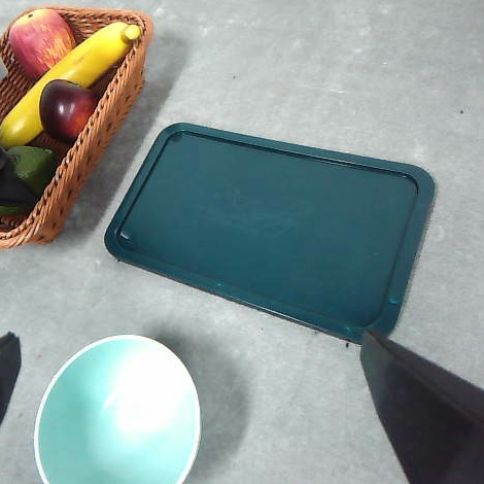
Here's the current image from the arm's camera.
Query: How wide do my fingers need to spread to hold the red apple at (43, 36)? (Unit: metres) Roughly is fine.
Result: 0.07 m.
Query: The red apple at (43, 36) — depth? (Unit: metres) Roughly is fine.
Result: 0.51 m.
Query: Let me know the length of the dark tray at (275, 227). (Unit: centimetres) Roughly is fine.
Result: 27 cm.
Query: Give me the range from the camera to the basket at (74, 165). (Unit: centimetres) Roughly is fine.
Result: 43 cm.
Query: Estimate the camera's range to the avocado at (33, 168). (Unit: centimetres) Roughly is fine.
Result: 45 cm.
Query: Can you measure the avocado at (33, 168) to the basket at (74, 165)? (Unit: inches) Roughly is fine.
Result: 2 in.
